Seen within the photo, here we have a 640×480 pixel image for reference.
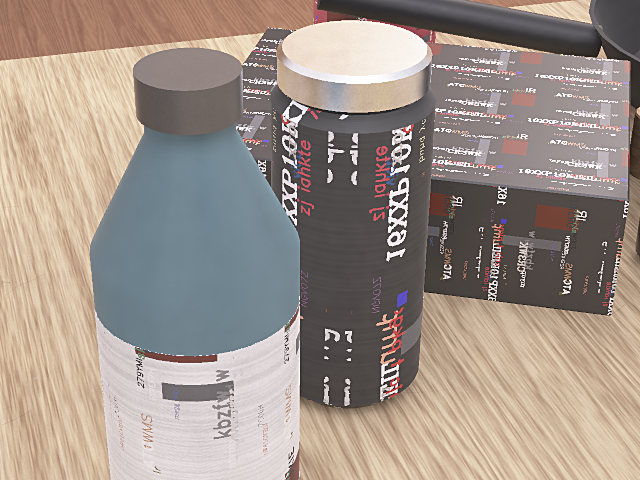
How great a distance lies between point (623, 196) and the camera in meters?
0.545

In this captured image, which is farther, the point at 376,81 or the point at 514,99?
the point at 514,99

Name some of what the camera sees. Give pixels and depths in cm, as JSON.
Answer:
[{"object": "jar", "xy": [356, 201], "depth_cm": 45.8}]

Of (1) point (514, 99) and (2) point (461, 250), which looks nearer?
(2) point (461, 250)

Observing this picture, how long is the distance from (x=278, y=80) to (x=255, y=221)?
0.117 metres

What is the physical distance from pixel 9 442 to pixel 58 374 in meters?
0.046

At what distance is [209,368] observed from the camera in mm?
361

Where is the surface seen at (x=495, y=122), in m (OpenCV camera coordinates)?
(0.084, -0.057, 0.607)

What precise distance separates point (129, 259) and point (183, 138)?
3.8 cm

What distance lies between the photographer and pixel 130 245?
0.352 metres

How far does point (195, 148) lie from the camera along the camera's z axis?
34.5 cm

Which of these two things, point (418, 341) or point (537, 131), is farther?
point (537, 131)

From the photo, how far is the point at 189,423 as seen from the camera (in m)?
0.370

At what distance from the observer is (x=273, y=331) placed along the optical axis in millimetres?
367

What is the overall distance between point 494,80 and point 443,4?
0.115 m

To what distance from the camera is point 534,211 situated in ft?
1.821

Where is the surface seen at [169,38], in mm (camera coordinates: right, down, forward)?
(-319, -427, 2671)

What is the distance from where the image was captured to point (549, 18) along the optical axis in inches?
29.86
